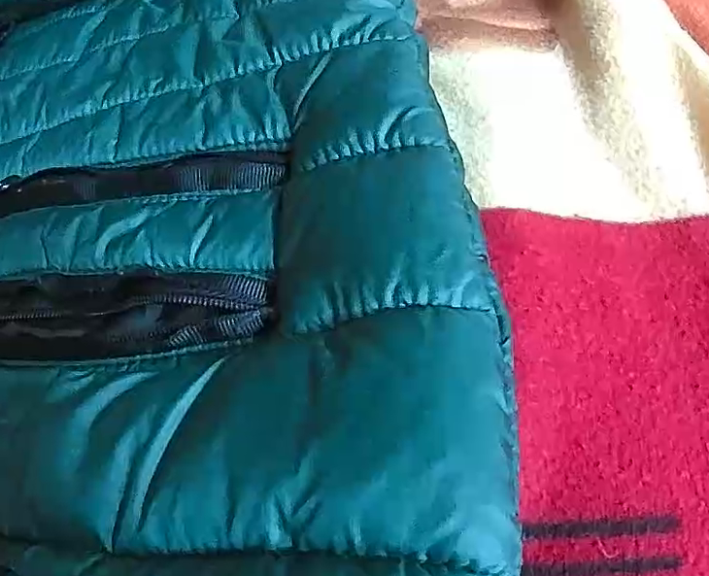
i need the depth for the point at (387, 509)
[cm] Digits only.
8.9

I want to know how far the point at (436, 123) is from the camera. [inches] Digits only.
5.8

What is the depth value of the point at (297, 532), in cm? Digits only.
9.1

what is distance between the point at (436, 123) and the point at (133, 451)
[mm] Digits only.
106

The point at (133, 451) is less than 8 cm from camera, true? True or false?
false

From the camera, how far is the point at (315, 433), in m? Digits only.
0.100

